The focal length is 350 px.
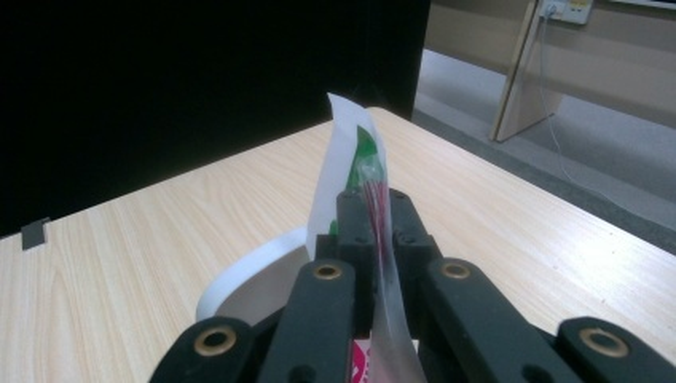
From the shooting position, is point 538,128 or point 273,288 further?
point 538,128

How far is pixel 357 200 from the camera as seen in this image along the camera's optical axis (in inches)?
4.03

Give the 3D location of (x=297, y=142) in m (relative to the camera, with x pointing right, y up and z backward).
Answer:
(-0.063, 0.077, -0.551)

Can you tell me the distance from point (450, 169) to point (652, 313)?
0.262m

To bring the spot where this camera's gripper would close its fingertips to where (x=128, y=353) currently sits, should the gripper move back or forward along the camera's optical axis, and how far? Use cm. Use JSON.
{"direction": "forward", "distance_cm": 17.9}

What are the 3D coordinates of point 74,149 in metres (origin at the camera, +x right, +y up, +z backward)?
(-0.531, 0.085, -0.693)

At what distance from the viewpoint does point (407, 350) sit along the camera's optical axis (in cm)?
7.7

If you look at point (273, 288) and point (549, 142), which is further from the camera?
point (549, 142)

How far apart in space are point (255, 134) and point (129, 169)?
1.056ft

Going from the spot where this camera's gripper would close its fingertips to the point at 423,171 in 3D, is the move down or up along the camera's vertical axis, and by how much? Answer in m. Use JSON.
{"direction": "up", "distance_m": 0.035}

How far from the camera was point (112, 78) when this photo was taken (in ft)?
2.228

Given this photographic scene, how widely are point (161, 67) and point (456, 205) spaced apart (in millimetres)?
657

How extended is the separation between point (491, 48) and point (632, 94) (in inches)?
23.64

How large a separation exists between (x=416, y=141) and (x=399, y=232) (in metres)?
0.494

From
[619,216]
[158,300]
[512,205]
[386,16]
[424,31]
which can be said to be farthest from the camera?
[619,216]

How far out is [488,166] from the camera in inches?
19.76

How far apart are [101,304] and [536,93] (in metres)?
2.028

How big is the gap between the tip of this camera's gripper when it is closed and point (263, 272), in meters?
0.052

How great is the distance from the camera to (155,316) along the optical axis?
317mm

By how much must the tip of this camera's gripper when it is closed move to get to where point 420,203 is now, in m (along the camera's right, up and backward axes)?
(0.096, -0.009, -0.326)

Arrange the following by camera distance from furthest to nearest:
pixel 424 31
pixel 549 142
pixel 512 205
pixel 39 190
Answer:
1. pixel 549 142
2. pixel 424 31
3. pixel 39 190
4. pixel 512 205

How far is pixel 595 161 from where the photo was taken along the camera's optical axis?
1733 mm

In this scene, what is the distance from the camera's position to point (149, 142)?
78.0cm

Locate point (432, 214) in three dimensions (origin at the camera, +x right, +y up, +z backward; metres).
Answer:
(0.116, -0.028, -0.422)

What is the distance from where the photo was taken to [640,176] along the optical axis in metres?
1.641

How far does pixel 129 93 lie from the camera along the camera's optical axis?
2.327ft
